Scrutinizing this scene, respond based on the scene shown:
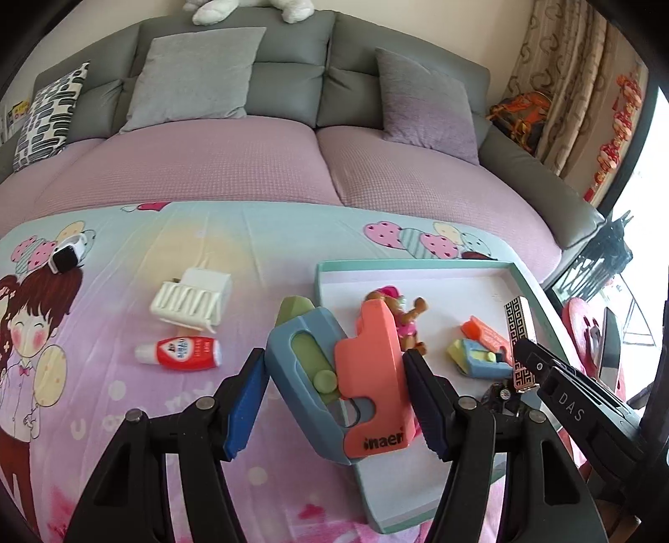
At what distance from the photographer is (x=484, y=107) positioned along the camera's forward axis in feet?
2.720

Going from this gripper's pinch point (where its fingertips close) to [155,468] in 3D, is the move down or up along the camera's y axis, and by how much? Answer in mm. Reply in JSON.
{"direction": "down", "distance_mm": 19}

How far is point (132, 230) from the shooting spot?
0.243 m

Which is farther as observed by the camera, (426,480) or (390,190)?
(390,190)

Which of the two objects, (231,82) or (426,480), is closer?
(426,480)

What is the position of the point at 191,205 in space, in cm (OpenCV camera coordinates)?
(-19.1, -11.1, 29.6)

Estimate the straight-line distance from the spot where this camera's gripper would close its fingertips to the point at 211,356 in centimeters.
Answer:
10.0

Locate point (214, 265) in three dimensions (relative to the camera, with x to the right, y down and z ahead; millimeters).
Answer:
(-121, -23, 241)

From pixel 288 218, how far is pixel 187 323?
19.4 centimetres

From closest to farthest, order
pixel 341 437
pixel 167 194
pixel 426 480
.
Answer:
1. pixel 341 437
2. pixel 426 480
3. pixel 167 194

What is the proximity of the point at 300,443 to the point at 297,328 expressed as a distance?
107mm

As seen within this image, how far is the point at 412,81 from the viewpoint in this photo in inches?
23.82

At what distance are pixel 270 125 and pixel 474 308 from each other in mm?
660

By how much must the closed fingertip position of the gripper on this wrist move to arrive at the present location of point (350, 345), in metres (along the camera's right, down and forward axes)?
(0.007, -0.011, -0.024)

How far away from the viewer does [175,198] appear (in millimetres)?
320

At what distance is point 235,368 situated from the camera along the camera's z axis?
0.185m

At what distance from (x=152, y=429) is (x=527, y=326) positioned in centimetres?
24.4

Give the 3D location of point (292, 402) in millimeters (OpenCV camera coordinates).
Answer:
(-18, 49, 101)

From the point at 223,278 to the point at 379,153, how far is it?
1.683 ft

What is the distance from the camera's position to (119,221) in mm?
250

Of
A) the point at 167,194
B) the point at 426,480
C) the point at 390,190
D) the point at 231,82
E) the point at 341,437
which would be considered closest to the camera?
the point at 341,437

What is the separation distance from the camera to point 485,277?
31.1 cm

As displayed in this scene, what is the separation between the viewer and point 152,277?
213 mm

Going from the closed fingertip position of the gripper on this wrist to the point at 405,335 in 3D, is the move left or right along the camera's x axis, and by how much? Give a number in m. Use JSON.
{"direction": "right", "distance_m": 0.052}

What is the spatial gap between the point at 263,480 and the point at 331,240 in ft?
0.834

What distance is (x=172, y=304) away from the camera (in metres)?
0.161

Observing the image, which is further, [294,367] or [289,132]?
[289,132]
